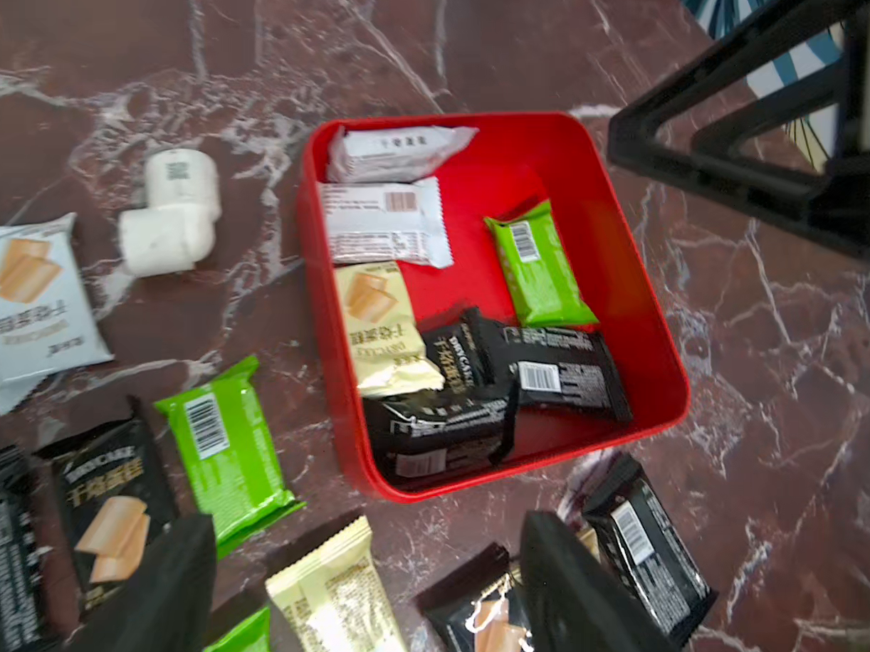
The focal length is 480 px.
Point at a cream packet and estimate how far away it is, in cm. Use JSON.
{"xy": [326, 593], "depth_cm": 22.4}
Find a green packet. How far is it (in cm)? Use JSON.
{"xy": [217, 421], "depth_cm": 23.8}
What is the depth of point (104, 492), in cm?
21.5
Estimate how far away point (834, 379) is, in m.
0.361
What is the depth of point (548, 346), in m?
0.288
